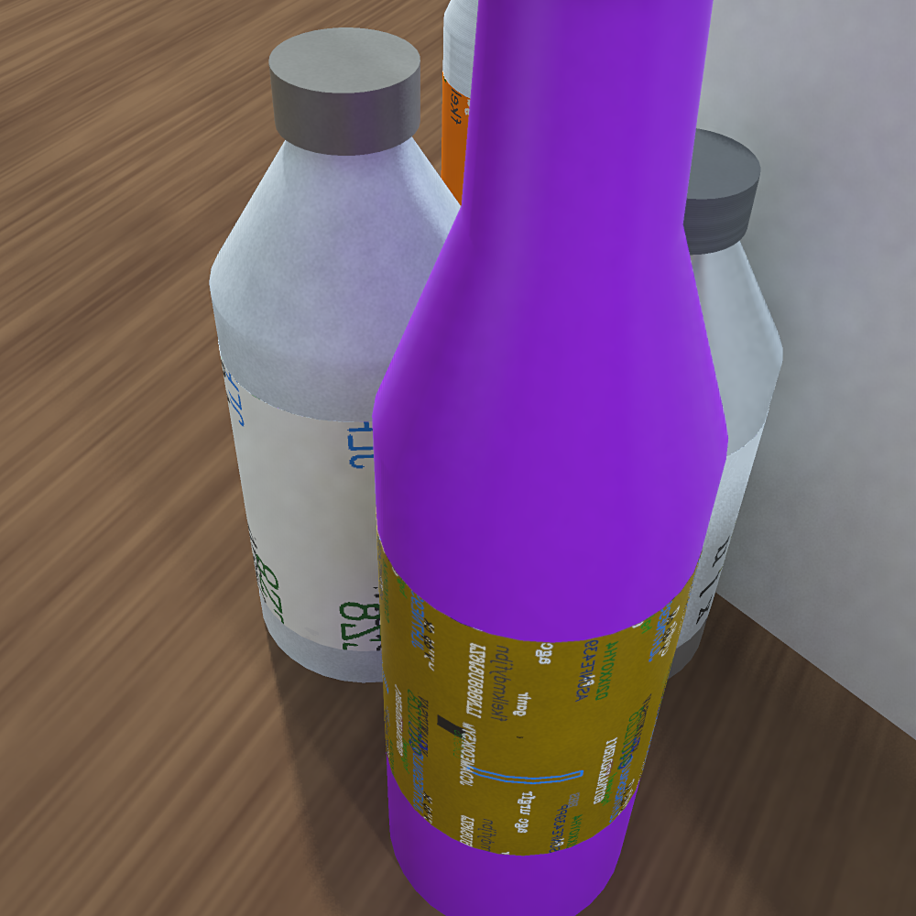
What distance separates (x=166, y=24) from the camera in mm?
628

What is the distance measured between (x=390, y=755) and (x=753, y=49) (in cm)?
17.4

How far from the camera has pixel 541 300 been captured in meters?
0.149

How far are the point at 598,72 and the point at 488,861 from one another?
0.171 metres

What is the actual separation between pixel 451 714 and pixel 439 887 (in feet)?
0.243

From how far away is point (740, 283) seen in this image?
0.237m

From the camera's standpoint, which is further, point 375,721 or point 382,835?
point 375,721

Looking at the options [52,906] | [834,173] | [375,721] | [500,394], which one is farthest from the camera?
[375,721]

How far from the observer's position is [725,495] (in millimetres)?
263

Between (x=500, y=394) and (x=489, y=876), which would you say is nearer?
(x=500, y=394)

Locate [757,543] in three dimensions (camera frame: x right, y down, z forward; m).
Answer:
(0.085, 0.024, 0.312)

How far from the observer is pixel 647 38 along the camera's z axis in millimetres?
127

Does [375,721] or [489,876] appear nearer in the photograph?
[489,876]

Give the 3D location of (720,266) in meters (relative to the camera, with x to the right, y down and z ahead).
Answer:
(0.055, -0.041, 0.232)

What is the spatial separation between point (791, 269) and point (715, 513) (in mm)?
60

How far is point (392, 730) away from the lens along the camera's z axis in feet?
0.760

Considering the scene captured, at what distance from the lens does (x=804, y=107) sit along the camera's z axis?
236 mm

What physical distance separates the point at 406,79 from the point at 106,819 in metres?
0.195

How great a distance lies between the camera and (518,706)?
19.4cm

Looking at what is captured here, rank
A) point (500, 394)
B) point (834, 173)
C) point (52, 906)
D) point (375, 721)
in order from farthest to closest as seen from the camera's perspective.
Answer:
point (375, 721)
point (52, 906)
point (834, 173)
point (500, 394)

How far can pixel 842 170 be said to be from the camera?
236 millimetres

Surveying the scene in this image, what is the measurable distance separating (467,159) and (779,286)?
13.7 cm

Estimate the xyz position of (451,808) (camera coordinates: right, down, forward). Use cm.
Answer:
(-0.1, 7.2, 22.6)
